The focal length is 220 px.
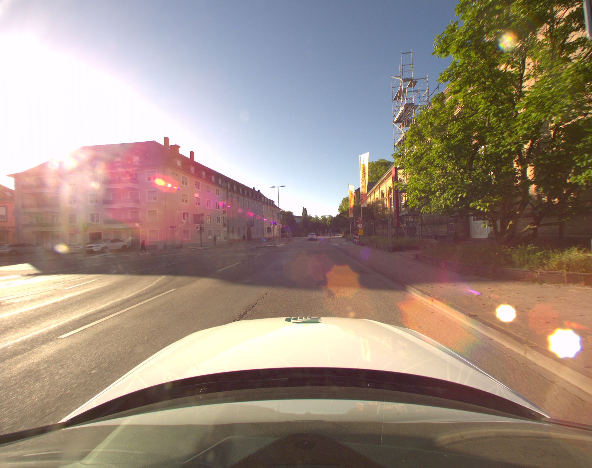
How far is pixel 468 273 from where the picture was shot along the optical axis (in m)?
6.63

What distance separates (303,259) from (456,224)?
965 centimetres

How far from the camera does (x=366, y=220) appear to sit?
88.3ft

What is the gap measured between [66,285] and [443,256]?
13.3 metres

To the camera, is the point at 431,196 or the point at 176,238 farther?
the point at 176,238

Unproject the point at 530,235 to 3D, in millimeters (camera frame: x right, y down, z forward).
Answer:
(7283, 92, 7013)

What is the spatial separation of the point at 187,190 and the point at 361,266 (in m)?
32.3

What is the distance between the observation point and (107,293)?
20.2 feet

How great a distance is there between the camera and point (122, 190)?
30655 mm

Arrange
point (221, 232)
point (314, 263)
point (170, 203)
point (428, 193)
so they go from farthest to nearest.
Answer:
point (221, 232) > point (170, 203) > point (314, 263) > point (428, 193)

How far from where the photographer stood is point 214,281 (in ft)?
24.0

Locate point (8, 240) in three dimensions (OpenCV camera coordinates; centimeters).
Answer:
(-4711, 117, 3577)

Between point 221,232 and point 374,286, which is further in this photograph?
point 221,232

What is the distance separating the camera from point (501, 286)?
5.16 metres

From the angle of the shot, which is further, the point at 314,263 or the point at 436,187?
the point at 314,263

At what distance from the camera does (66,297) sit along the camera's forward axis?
19.5 ft

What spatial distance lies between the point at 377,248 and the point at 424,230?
520cm

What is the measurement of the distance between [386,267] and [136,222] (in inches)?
1311

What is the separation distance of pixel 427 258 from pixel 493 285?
13.2 ft

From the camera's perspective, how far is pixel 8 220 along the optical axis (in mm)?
35799

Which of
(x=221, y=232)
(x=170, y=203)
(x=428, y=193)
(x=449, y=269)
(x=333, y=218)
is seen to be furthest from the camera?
(x=333, y=218)

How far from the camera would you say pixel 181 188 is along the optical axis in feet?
108

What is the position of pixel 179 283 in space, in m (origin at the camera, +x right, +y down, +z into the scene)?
(-3.89, 1.61, 7.11)
